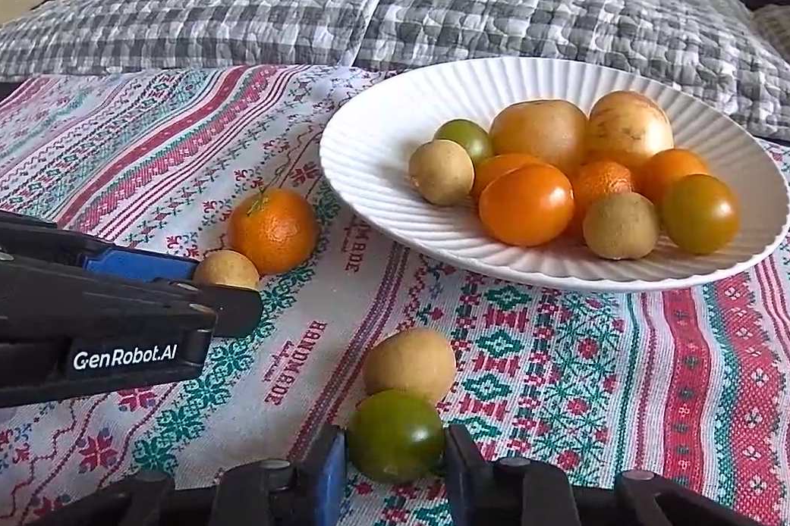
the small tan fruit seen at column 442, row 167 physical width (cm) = 2.7
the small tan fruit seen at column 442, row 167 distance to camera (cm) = 22.1
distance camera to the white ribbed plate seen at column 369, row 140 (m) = 0.258
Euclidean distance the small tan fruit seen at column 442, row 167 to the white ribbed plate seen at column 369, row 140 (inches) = 2.1
